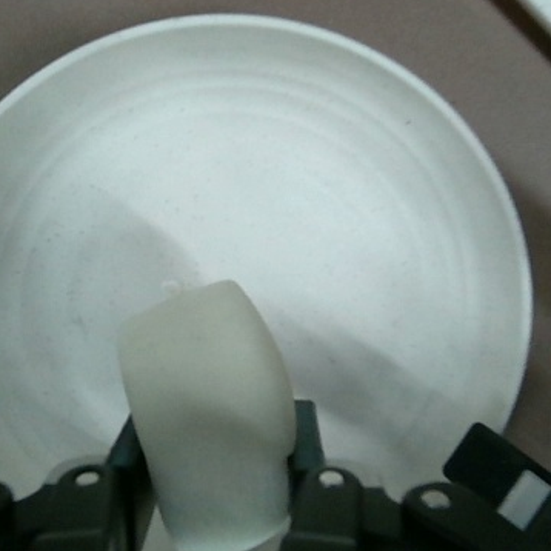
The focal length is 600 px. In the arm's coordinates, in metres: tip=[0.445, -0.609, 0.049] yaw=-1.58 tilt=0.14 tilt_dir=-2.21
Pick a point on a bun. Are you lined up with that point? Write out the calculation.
Bun: at (208, 433)
Spot straight below the gripper: (224, 456)
Offset right in the image ≈ -0.004 m
Offset up in the image ≈ 0.024 m
Image right, in the arm's axes = (cos(yaw), sin(yaw)) = (cos(-1.58), sin(-1.58)) = (-0.009, -1.000)
Image up, in the arm's axes = (-sin(yaw), cos(yaw)) = (1.000, -0.009)
Move = offset right × image right + offset up × image up = -0.004 × (-0.009, -1.000) + 0.024 × (1.000, -0.009) = (0.024, 0.004) m
New position = tip + move = (0.445, -0.609) + (0.024, 0.004) = (0.469, -0.605) m
Distance to move = √(0.024² + 0.004²) = 0.024 m
Lined up (within 0.02 m)? 0.024 ≥ 0.02, so no
